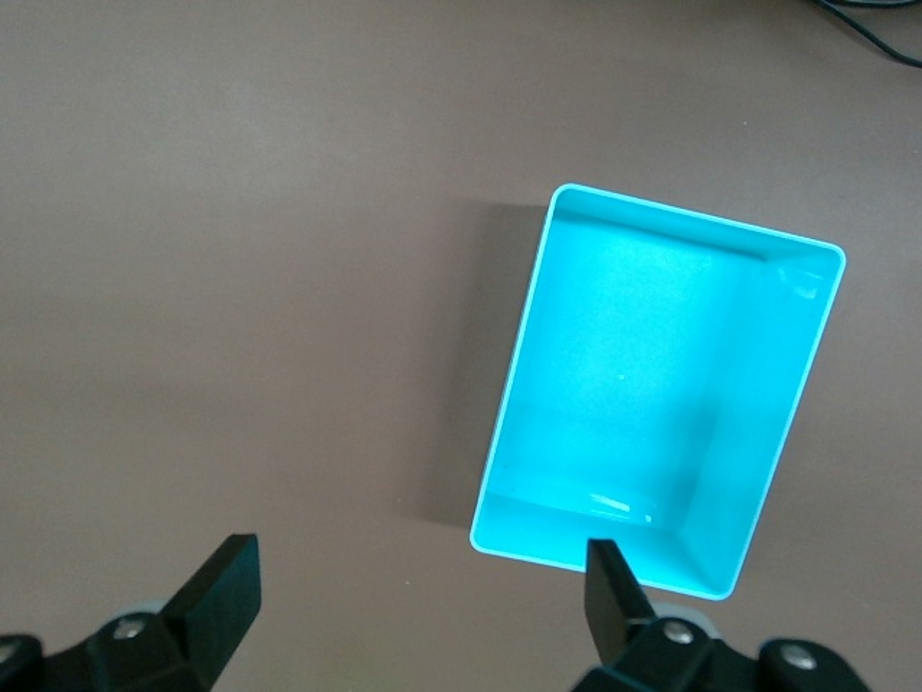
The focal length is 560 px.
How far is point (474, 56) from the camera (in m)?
0.513
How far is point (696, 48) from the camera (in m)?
0.508
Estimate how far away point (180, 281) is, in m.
0.556
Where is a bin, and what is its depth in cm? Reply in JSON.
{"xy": [657, 374], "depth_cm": 56.0}
